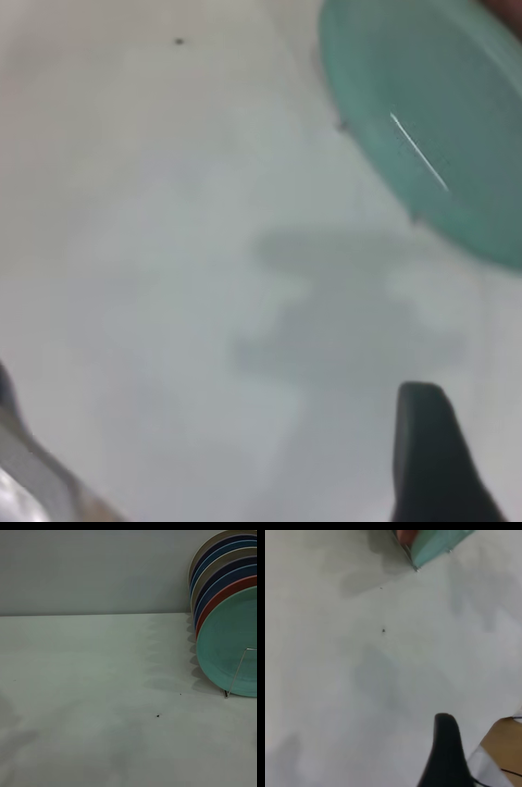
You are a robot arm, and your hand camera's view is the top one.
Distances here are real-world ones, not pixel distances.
Measured point to point, the point at x=411, y=432 and the point at x=286, y=253 are 0.371 m apart.
Given the point at x=286, y=253 and the point at x=411, y=432, the farther one from the lens is the point at x=286, y=253.
The z-distance from the camera to the point at x=432, y=229 is 0.477 m.
The distance between the lens and the point at x=340, y=88 is 0.457 m.
From the look of it, the point at x=333, y=453 is 0.479 m from the camera.
The camera is separated from the point at x=220, y=192 by 0.471 m.
The point at x=324, y=90 sits 0.471 m from the camera.
